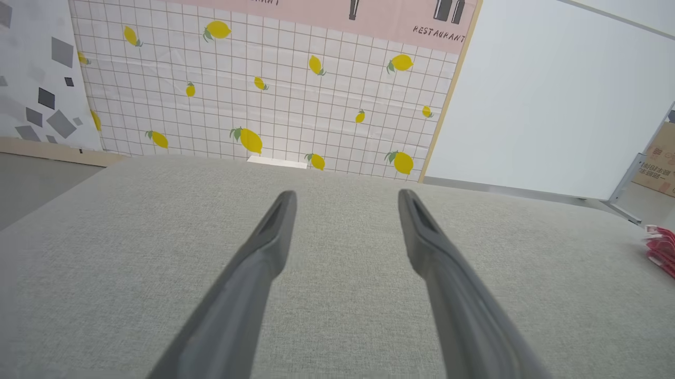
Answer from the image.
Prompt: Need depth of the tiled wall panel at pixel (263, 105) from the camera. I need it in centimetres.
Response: roughly 88.9 centimetres

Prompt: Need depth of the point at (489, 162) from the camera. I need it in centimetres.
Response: roughly 115.4 centimetres

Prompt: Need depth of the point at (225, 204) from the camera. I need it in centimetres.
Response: roughly 33.6 centimetres

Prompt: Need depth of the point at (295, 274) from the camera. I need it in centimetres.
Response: roughly 25.4 centimetres

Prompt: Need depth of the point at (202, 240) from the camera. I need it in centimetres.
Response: roughly 27.5 centimetres

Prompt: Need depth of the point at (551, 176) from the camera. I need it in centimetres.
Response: roughly 120.7 centimetres

